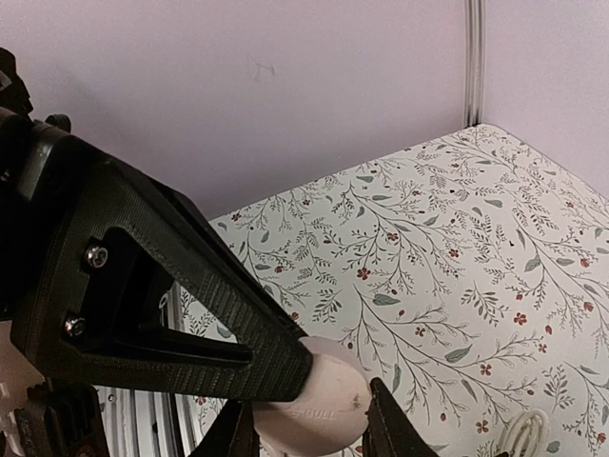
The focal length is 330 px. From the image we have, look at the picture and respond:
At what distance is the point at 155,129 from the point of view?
0.49 metres

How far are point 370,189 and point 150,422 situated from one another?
47.2 cm

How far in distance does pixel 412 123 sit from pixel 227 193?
0.41m

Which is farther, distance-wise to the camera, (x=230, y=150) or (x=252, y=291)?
(x=230, y=150)

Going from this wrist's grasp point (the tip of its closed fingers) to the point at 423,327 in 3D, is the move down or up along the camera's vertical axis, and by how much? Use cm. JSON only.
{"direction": "down", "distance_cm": 6.0}

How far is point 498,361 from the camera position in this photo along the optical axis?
28.4 centimetres

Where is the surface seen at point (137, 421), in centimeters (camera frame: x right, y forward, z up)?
(-20.0, 30.3, -23.1)

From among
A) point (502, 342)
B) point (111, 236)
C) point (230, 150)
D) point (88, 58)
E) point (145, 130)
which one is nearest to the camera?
point (111, 236)

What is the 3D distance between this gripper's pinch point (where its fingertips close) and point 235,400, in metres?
0.03

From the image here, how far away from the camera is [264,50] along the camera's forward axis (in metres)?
0.47

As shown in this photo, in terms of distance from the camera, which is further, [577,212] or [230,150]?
[230,150]

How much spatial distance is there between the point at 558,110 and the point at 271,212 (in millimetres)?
560

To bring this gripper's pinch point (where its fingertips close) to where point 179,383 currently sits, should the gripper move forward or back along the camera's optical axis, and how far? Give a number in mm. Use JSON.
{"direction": "back", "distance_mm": 19}

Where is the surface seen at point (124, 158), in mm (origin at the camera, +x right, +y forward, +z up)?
(-315, 495, 118)

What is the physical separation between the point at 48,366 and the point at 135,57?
1.615ft

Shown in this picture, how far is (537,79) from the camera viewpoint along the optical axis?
0.46m

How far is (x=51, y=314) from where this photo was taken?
6.5cm

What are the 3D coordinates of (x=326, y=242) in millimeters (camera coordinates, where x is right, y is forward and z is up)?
(30, 466, -22)

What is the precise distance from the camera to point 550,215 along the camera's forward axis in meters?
0.41

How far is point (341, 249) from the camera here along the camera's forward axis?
17.76 inches

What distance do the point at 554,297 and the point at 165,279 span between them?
0.42m

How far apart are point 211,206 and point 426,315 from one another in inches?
17.48

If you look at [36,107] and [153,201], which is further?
[36,107]

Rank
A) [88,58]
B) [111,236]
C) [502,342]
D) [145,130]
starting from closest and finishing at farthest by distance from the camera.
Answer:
[111,236], [502,342], [88,58], [145,130]

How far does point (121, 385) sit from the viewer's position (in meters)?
0.07

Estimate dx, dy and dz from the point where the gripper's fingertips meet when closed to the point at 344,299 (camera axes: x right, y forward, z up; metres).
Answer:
(0.046, 0.296, -0.036)

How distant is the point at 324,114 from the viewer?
0.58 metres
